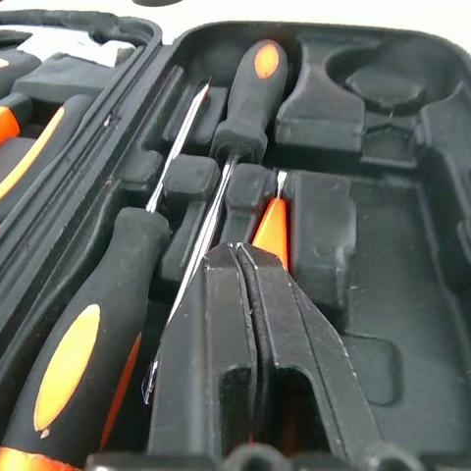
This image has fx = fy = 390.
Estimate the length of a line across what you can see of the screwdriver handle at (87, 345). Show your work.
Physical span: about 2.2 cm
Edges: (51, 331), (130, 363)
Span in the image = sqrt((130 - 51)^2 + (363 - 331)^2) = 85 px
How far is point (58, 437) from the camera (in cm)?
8.5
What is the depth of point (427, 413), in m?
0.100
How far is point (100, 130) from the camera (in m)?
0.149
